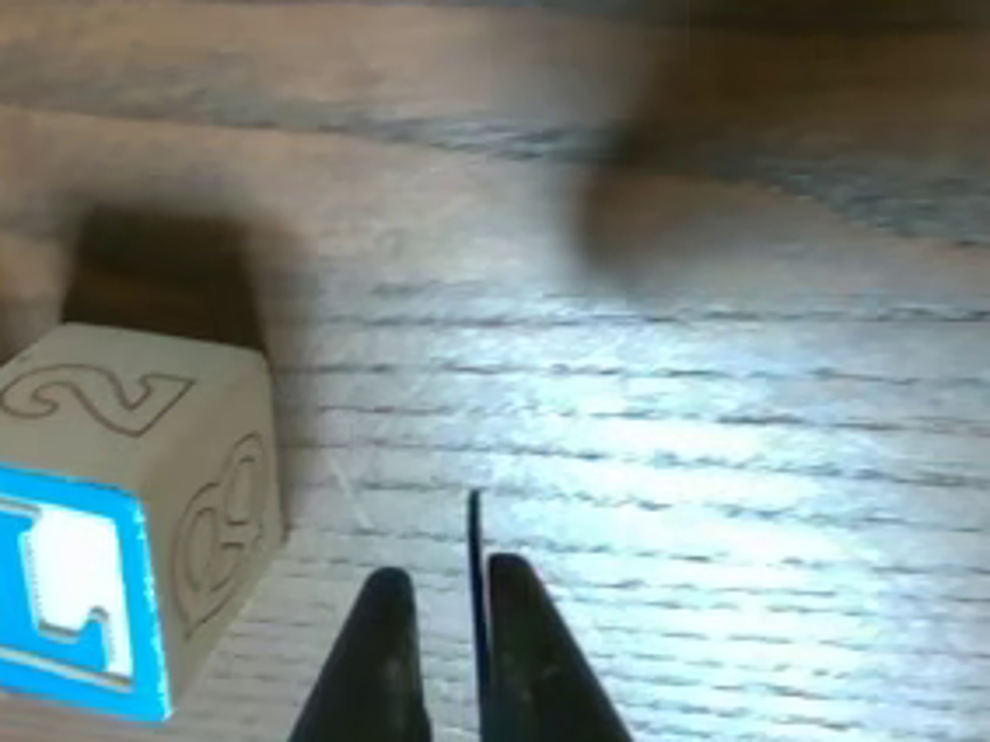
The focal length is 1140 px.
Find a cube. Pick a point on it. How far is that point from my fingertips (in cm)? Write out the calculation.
Where the fingertips would meet: at (415, 656), depth ≈ 9.5 cm
Cube: at (92, 495), depth ≈ 11.1 cm
Forward = object depth − fingertip depth = 11.1 − 9.5 = 1.6 cm
Right of the fingertips ≈ -3.2 cm
Down from the fingertips ≈ -1.0 cm
Total distance = √(forward² + right² + down²) = √(1.6² + (-3.2)² + (-1.0)²) = 3.7 cm
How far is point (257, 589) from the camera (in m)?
0.150
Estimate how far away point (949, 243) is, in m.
0.106
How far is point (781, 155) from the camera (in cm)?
10.8
